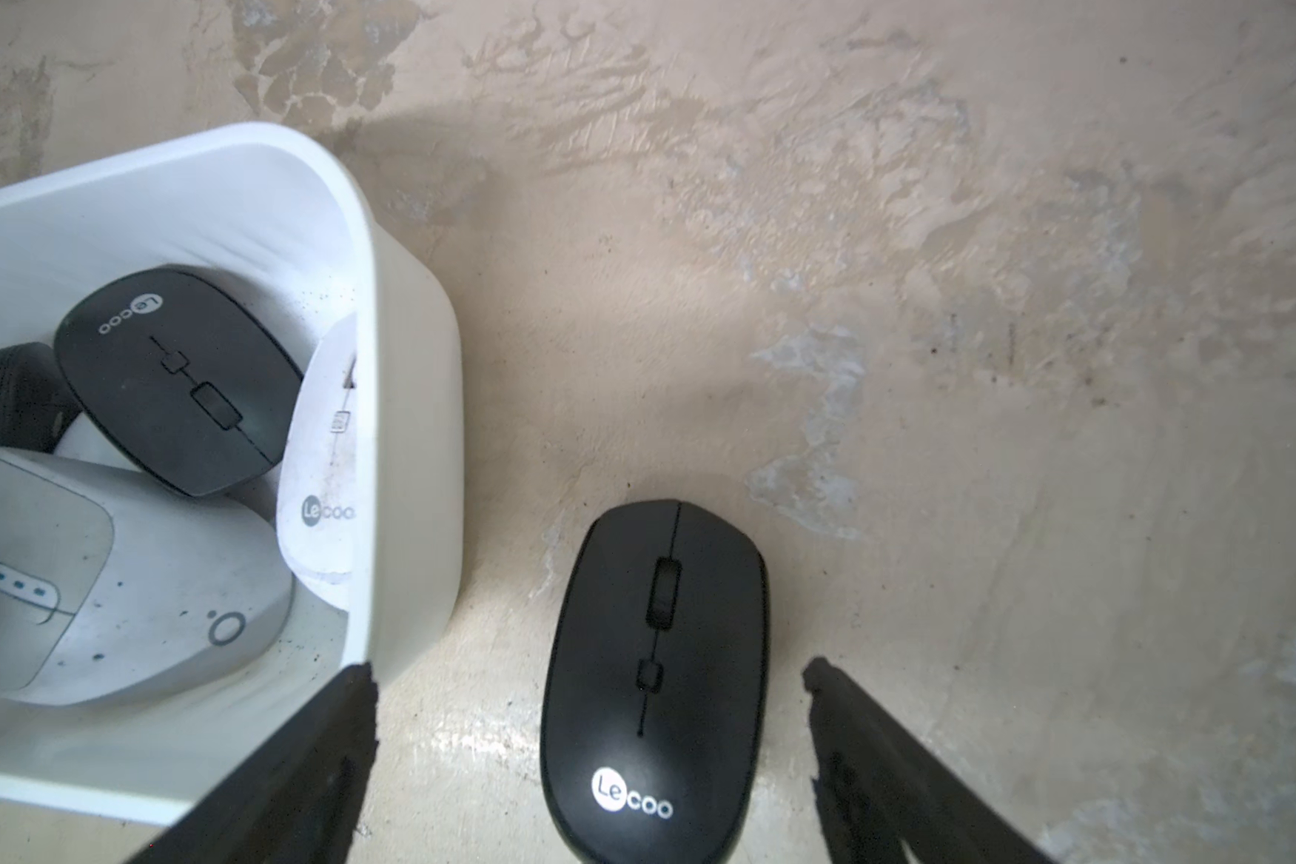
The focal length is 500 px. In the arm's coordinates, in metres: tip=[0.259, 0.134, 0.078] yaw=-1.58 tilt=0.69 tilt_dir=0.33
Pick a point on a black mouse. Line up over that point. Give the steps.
Black mouse: at (657, 666)
Going straight down, the gripper lands at: (633, 646)
Gap right in the picture ≈ 0.006 m
Gap up in the picture ≈ -0.004 m
Picture right, in the arm's axes = (cos(yaw), sin(yaw)) = (cos(-1.58), sin(-1.58)) = (-0.009, -1.000)
Picture up, in the arm's axes = (-sin(yaw), cos(yaw)) = (1.000, -0.009)
Move = gap right * picture right + gap up * picture up = 0.006 * (-0.009, -1.000) + (-0.004) * (1.000, -0.009) = (-0.004, -0.006) m
New position = tip + move = (0.259, 0.134) + (-0.004, -0.006) = (0.255, 0.128) m
Distance to move = sqrt((-0.004)^2 + (-0.006)^2) = 0.007 m
Lined up to begin with (within 0.02 m)? 0.007 < 0.02, so yes
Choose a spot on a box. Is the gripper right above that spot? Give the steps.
Box: at (410, 405)
Going straight down, the gripper lands at: (633, 646)
Gap right in the picture ≈ -0.056 m
Gap up in the picture ≈ 0.059 m
Picture right, in the arm's axes = (cos(yaw), sin(yaw)) = (cos(-1.58), sin(-1.58)) = (-0.009, -1.000)
Picture up, in the arm's axes = (-sin(yaw), cos(yaw)) = (1.000, -0.009)
Move = gap right * picture right + gap up * picture up = -0.056 * (-0.009, -1.000) + 0.059 * (1.000, -0.009) = (0.060, 0.055) m
New position = tip + move = (0.259, 0.134) + (0.060, 0.055) = (0.319, 0.189) m
Distance to move = sqrt(0.060^2 + 0.055^2) = 0.081 m
Lined up (within 0.02 m)? 0.081 >= 0.02, so no
